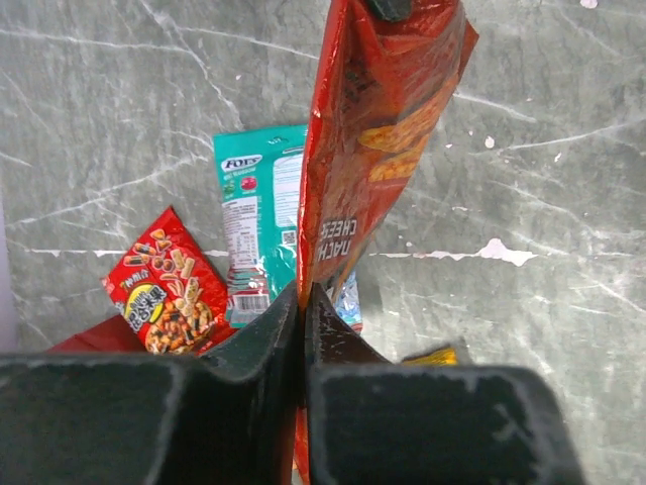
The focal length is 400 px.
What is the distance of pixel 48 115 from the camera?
45.3cm

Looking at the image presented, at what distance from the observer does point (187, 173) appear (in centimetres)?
39.1

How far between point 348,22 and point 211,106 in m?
0.307

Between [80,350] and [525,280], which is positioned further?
[80,350]

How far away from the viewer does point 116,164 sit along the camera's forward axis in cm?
42.3

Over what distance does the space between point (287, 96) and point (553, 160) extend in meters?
0.217

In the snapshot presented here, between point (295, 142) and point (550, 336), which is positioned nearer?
point (550, 336)

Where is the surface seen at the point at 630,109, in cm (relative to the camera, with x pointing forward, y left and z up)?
(26.0, -20.5, 9.0)

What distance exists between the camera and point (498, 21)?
0.924 feet

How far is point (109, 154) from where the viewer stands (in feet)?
1.396

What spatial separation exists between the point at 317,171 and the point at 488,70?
23.6cm

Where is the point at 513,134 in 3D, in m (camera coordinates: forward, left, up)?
(0.285, -0.139, 0.080)

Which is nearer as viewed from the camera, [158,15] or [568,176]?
[568,176]

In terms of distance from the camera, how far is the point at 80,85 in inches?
16.97

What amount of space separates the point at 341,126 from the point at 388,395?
0.316 ft

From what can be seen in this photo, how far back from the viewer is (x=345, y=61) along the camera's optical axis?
0.104 meters

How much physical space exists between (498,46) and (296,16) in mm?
167

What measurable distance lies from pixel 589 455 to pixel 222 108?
41.3cm

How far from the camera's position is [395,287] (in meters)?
0.327

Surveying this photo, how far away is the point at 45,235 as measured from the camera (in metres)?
0.474

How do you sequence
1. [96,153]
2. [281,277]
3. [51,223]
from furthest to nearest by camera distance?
[51,223], [96,153], [281,277]

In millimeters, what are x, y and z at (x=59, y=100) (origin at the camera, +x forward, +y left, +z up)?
(445, 300, 164)

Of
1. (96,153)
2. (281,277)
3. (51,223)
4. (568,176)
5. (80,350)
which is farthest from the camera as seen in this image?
(51,223)
